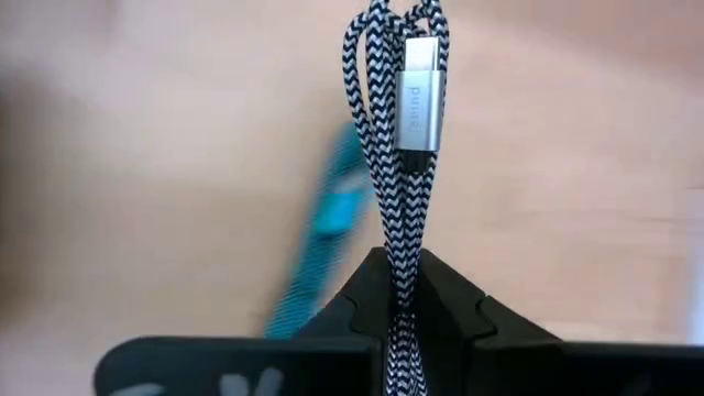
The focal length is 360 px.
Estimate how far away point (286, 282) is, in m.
0.17
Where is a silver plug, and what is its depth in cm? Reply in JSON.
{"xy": [418, 105], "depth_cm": 7.9}
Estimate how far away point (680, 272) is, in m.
0.22
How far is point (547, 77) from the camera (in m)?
0.18
